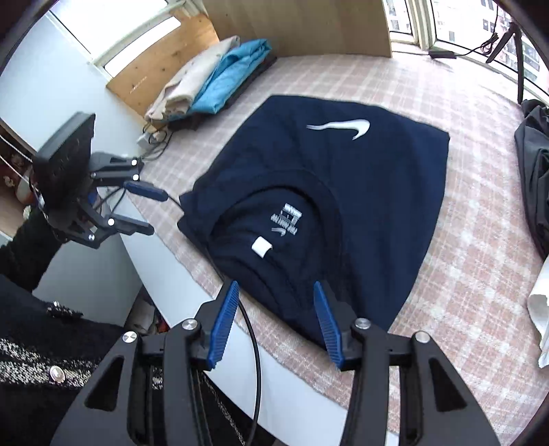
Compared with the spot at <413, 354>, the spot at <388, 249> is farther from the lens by 129 millimeters.
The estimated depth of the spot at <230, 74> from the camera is 422 millimeters.
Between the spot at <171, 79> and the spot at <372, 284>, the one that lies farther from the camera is the spot at <171, 79>.
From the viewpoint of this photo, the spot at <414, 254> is 171 millimeters away.
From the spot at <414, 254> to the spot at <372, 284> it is 52 millimeters.
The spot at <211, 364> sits 62 millimeters from the camera.
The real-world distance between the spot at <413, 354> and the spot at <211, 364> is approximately 75 millimeters.
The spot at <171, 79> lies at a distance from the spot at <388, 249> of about 806 millimeters.
